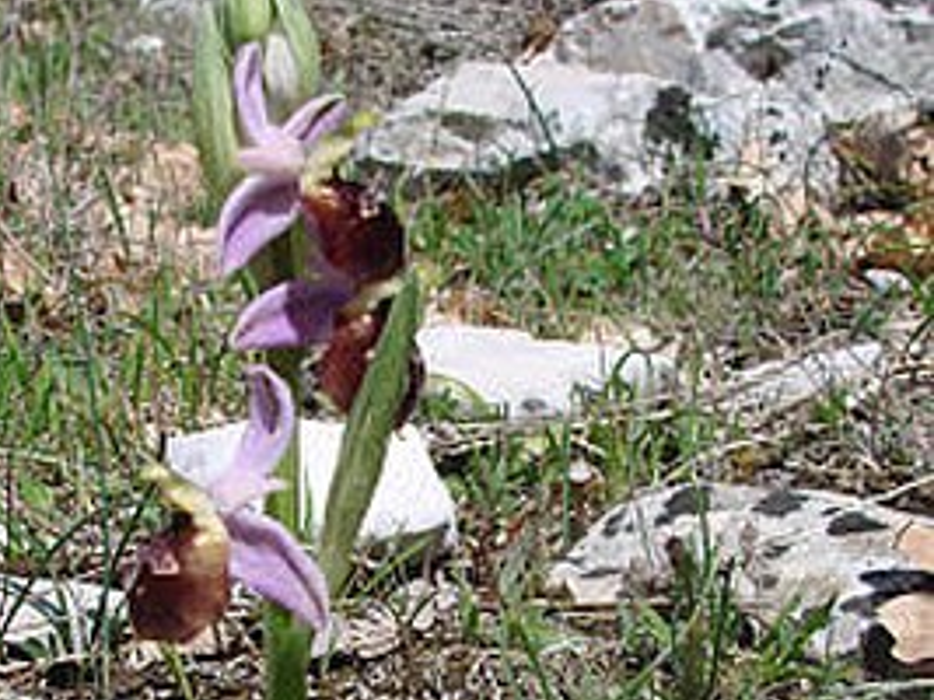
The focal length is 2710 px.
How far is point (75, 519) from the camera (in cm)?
58.1
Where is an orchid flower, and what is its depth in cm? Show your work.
Position in the image: (229, 537)
Endpoints: (176, 642), (292, 397)
Size in pixels = √((292 - 176)² + (642 - 397)²) = 271 px
Actual size ≈ 3.6 cm
Depth = focal length · actual size / size in pixels = 2710 · 3.6 / 271 = 36.0 cm
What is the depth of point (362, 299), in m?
0.379
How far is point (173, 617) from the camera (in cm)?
36.6
